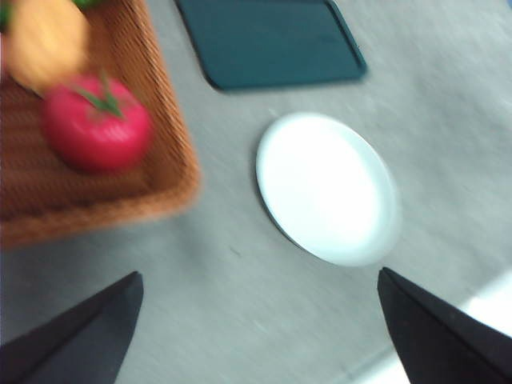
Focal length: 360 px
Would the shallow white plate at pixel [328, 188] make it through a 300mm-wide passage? yes
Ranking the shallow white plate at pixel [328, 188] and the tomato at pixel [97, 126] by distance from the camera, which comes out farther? shallow white plate
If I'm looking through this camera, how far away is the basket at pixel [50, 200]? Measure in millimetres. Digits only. 314
